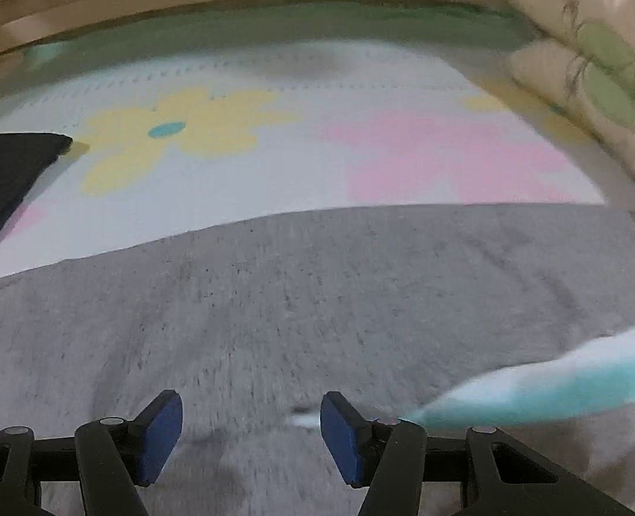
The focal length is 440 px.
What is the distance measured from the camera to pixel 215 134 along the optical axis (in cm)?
55.9

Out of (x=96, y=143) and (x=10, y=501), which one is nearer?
(x=10, y=501)

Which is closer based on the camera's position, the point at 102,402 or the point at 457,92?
the point at 102,402

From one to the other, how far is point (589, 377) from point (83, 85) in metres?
0.94

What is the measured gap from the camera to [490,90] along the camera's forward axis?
70.3 cm

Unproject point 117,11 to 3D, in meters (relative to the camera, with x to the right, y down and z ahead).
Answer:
(-0.497, -0.681, 0.953)

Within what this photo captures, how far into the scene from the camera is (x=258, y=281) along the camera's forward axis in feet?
1.05

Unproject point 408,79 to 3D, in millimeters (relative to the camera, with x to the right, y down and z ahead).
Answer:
(165, -311, 710)

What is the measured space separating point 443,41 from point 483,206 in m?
0.66

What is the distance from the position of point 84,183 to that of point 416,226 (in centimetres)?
39.6

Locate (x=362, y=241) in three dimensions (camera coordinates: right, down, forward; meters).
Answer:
(0.037, -0.013, 0.354)

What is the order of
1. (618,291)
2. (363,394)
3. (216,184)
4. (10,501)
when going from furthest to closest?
(216,184) → (618,291) → (363,394) → (10,501)

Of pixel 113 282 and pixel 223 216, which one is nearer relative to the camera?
pixel 113 282

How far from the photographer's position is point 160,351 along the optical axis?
0.27 metres

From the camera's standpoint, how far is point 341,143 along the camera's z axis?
1.762 feet

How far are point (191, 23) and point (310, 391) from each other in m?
1.03

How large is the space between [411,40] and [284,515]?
946 mm

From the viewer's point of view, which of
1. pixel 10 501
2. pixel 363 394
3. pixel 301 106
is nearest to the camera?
pixel 10 501

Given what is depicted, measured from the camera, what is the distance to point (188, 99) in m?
0.65

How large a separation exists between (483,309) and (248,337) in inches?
7.05

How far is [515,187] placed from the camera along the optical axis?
0.48 m

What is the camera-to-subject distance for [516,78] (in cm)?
74.5

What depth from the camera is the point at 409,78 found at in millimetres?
714
